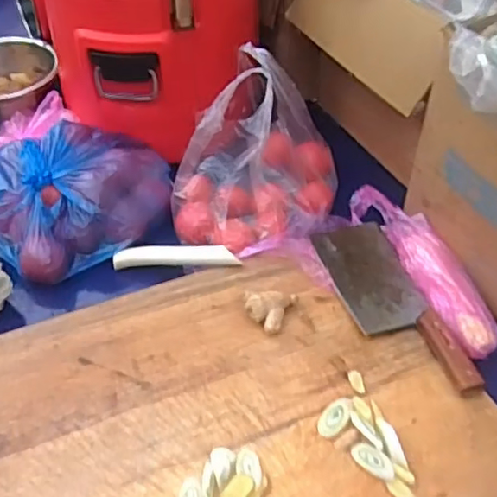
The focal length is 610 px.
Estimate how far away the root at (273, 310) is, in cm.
81.8
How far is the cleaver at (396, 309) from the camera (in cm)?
82.3
